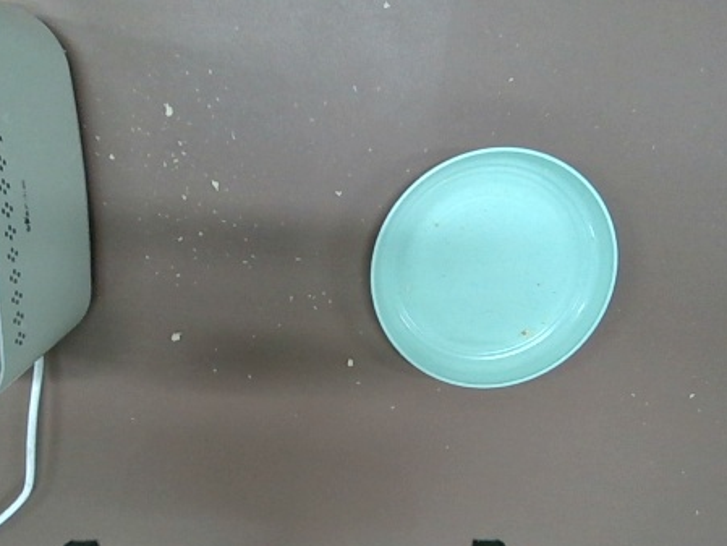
If I push the green plate at (496,251) from its right side, will it move toward the centre or away from the centre of the photo?
[a] away from the centre
[b] toward the centre
[b]
In a selfie-style mirrored version of this photo, is the green plate at (496,251) on the right side?
[a] yes
[b] no
[b]
